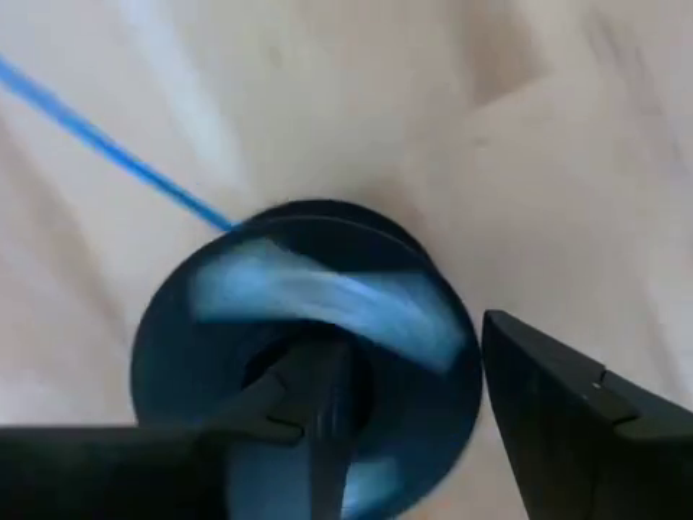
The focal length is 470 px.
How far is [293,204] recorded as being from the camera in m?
0.11

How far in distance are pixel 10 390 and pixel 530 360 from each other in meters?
0.12

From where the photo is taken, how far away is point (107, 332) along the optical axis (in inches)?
4.46

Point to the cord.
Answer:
(62, 123)

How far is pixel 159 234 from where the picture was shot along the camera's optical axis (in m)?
0.11

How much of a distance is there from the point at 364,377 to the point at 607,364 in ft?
0.20

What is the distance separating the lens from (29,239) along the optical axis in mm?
111

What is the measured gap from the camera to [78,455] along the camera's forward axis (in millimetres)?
35

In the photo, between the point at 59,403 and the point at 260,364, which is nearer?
the point at 260,364

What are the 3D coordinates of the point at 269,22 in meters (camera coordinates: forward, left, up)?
(0.100, 0.016, 0.051)

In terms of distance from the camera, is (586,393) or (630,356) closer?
(586,393)

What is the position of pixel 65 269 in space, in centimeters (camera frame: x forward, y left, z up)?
(11.1, 6.5, -0.2)

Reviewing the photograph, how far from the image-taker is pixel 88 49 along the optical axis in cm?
10.3

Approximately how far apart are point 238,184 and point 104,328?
4.7 cm

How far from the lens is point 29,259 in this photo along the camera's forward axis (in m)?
0.11

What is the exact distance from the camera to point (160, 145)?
0.11 metres

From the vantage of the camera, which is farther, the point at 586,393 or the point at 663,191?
the point at 663,191

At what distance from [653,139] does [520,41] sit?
0.04 metres
